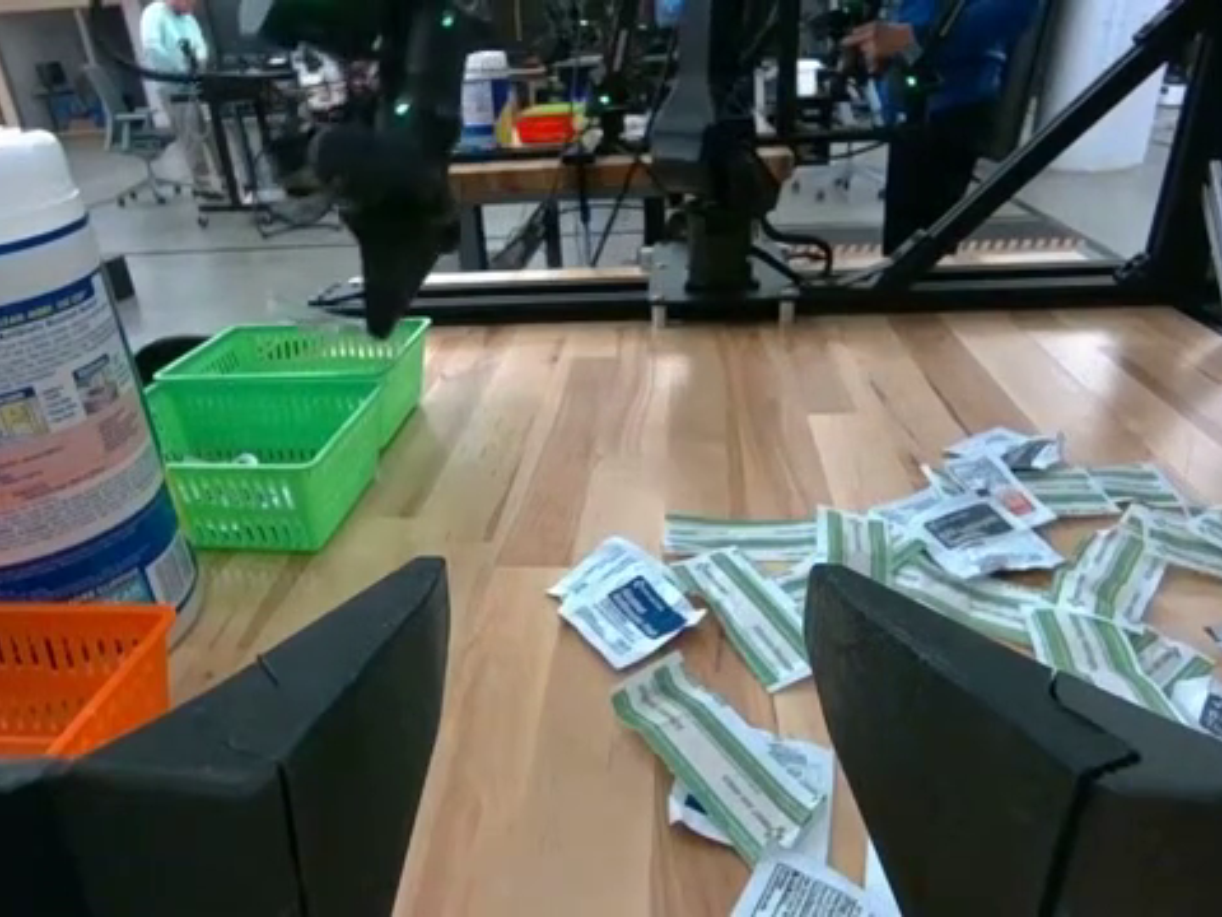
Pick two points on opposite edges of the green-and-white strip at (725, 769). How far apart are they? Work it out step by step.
Real span: about 8.5 cm
Edge pixels: (634, 678), (795, 838)
Apparent span = sqrt((795 - 634)^2 + (838 - 678)^2) = 227 px
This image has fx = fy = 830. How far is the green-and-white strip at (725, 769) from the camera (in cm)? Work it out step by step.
Distance = focal length * real span / apparent span = 830 * 8.5 / 227 = 31.1 cm
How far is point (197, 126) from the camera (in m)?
4.615
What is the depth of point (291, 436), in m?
0.524
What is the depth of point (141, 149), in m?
4.666
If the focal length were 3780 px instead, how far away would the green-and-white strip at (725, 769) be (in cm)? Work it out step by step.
Distance = focal length * real span / apparent span = 3780 * 8.5 / 227 = 141.5 cm
